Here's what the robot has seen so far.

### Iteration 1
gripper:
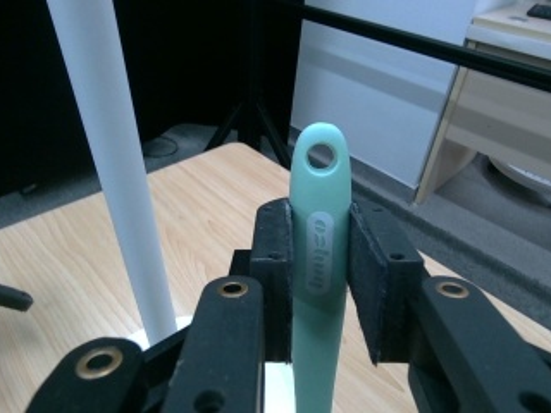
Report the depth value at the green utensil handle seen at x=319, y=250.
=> About 0.103 m.
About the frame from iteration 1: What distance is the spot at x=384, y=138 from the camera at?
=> About 1.601 m.

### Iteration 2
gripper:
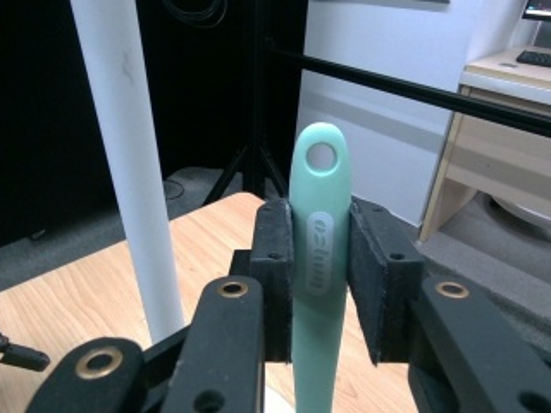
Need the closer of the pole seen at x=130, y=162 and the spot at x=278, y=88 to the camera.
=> The pole seen at x=130, y=162.
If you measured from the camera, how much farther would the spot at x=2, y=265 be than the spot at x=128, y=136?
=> About 1.229 m.
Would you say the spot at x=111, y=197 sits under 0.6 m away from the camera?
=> No.
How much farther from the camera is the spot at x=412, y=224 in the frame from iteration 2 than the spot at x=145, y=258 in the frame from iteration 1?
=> 1.435 m.
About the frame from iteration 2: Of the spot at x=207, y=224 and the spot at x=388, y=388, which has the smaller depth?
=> The spot at x=388, y=388.
